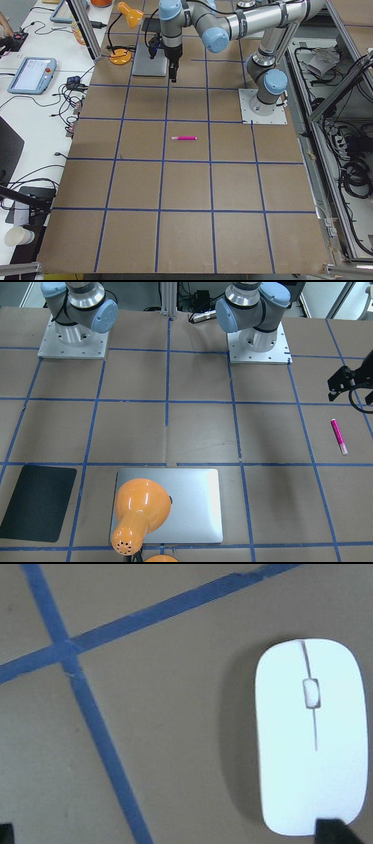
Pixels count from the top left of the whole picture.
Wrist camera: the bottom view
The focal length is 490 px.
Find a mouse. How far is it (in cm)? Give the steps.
Pixel: (310, 735)
Edges: (258, 740), (367, 734)
Size in pixels = √((367 − 258)² + (740 − 734)²) = 109 px
Actual size ≈ 5.7 cm
Distance = focal length × actual size ÷ size in pixels = 490 × 5.7 ÷ 109 = 25.6 cm
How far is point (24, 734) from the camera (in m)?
0.280
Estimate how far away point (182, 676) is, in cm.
27.5
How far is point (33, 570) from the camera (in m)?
0.266
